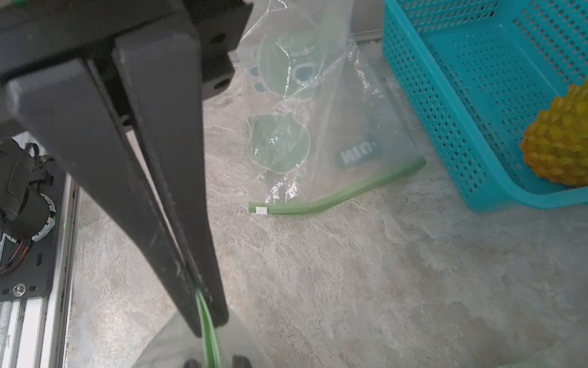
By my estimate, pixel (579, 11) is 530 mm from the camera.
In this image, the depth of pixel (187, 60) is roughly 87 mm.
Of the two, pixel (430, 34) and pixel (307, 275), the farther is pixel (430, 34).
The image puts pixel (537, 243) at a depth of 470 mm.
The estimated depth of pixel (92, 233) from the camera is 409 mm.
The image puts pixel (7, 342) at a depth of 335 mm.
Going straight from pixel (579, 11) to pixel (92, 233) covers 694 mm.
